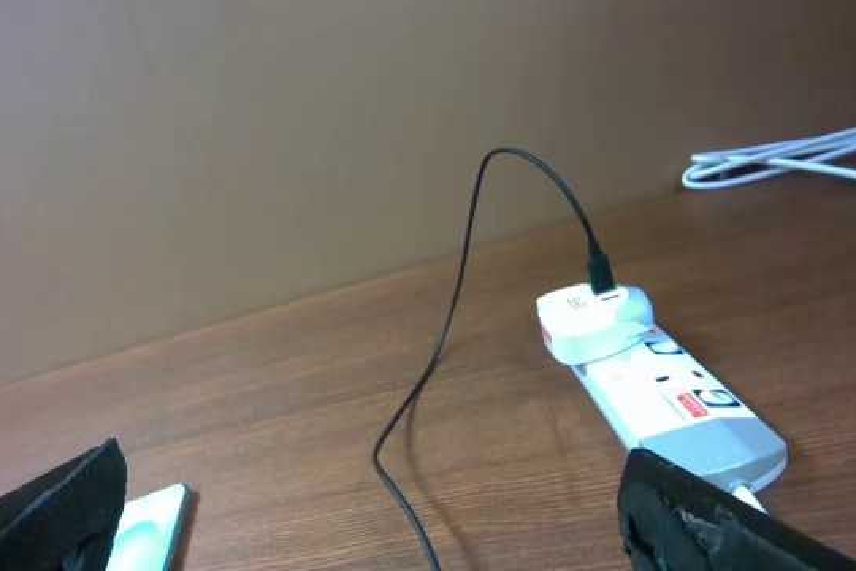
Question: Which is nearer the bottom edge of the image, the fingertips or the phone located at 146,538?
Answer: The phone located at 146,538

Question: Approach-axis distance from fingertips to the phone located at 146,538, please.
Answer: About 17.5 cm

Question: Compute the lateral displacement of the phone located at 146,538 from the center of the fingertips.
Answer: 15.7 cm to the left

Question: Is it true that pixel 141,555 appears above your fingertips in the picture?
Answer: No

